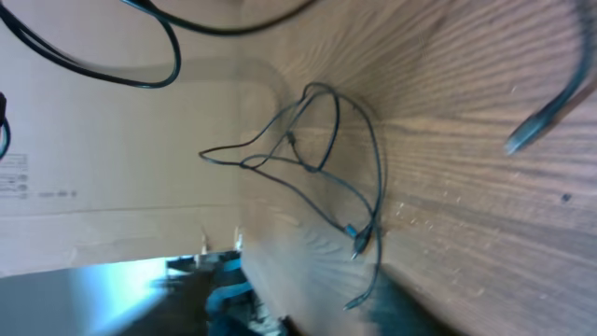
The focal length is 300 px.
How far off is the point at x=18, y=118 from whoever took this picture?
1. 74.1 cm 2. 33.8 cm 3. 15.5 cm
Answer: 1
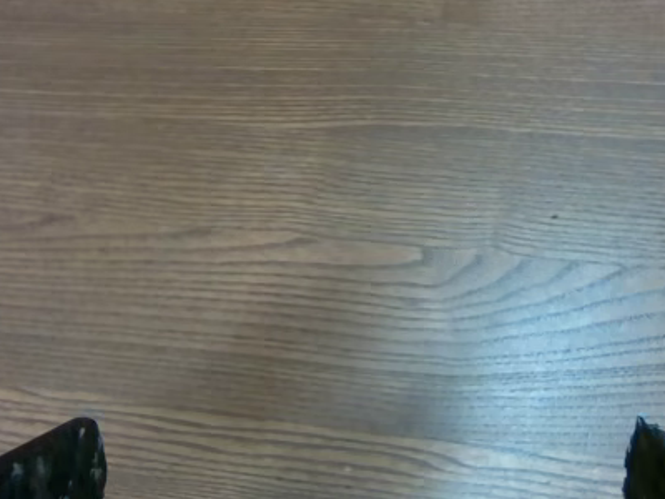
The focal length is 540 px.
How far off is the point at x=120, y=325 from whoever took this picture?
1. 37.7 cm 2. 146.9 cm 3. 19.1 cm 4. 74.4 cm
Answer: 1
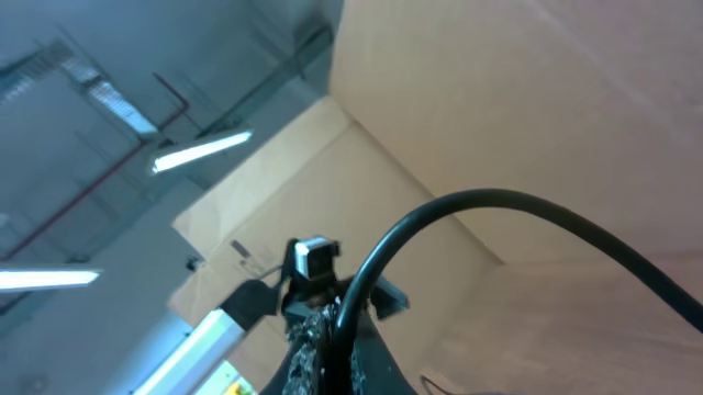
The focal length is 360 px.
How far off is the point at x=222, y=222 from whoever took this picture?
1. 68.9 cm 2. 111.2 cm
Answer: 2
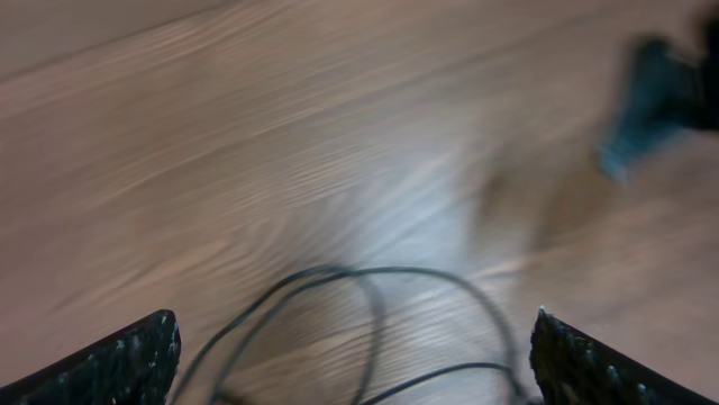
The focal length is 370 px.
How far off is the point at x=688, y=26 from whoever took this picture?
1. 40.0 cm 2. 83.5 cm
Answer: 1
